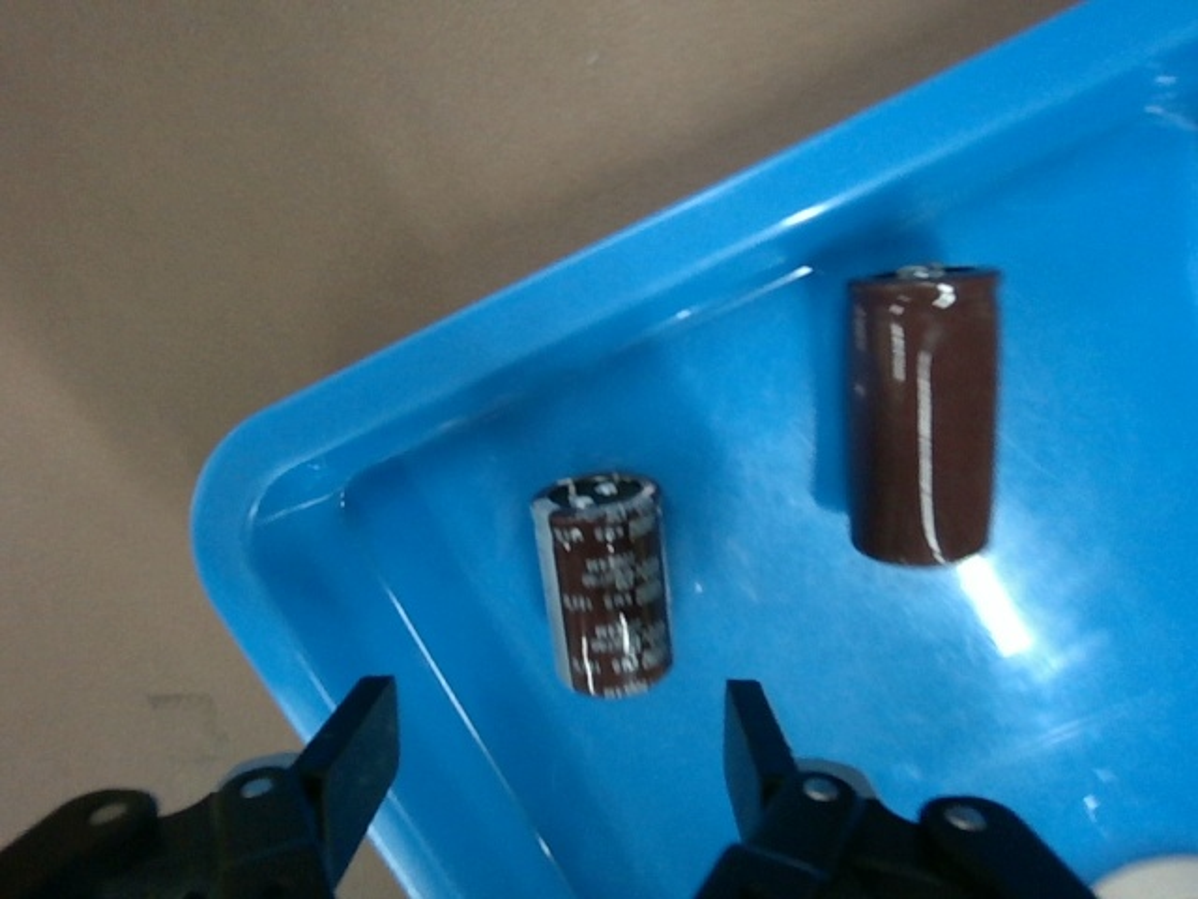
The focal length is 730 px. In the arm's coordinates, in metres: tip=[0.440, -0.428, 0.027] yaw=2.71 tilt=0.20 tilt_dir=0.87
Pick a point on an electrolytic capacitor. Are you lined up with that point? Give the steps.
Electrolytic capacitor: pixel (596, 519)
Going straight down, the gripper lands at: (573, 650)
Offset right in the picture ≈ 0.010 m
Offset up in the picture ≈ 0.050 m
Picture right, in the arm's axes = (cos(yaw), sin(yaw)) = (cos(2.71), sin(2.71)) = (-0.908, 0.418)
Picture up, in the arm's axes = (-sin(yaw), cos(yaw)) = (-0.418, -0.908)
Move = offset right * picture right + offset up * picture up = 0.010 * (-0.908, 0.418) + 0.050 * (-0.418, -0.908) = (-0.030, -0.041) m
Target = tip + move = (0.440, -0.428) + (-0.030, -0.041) = (0.410, -0.469) m
Distance to move = sqrt((-0.030)^2 + (-0.041)^2) = 0.051 m
Lined up (within 0.02 m)? 0.051 >= 0.02, so no
